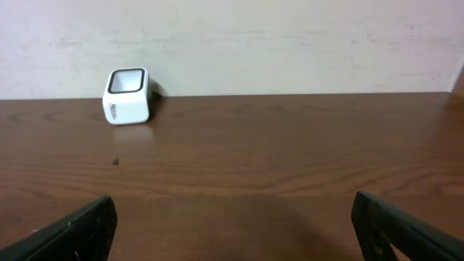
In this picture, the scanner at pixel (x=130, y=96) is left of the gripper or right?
left

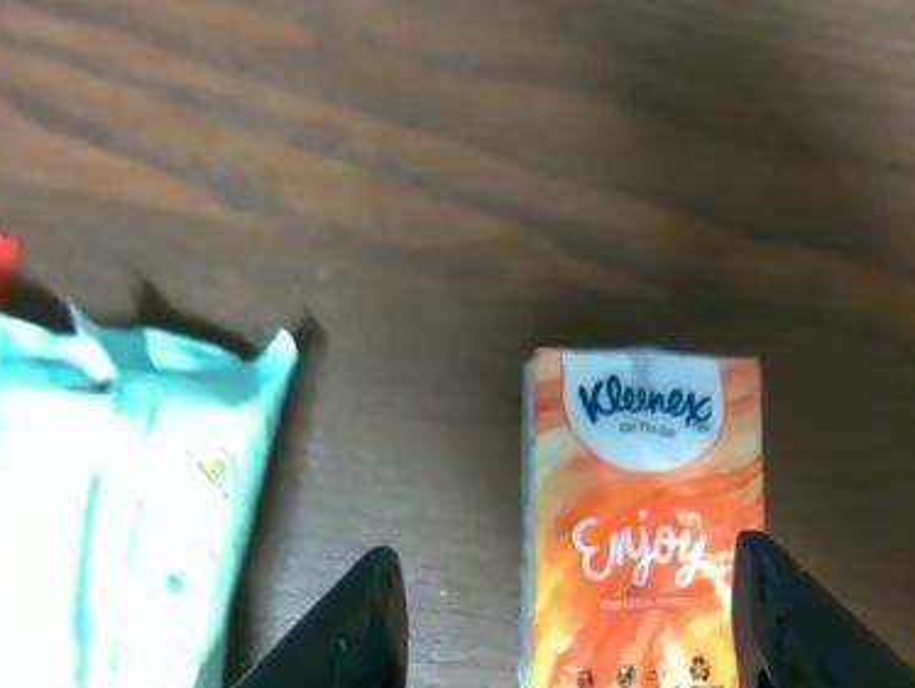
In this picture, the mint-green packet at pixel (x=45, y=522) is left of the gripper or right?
left

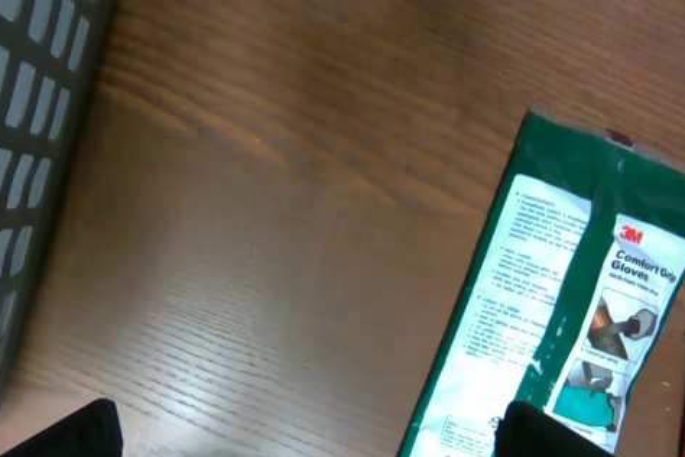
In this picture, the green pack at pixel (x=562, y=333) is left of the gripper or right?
right

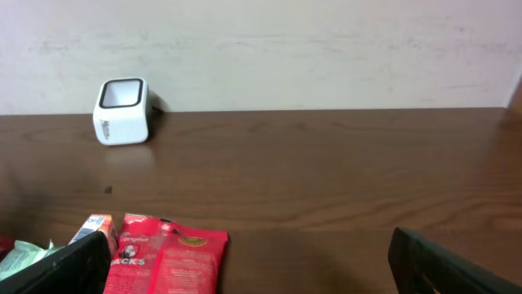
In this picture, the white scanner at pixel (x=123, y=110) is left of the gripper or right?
left

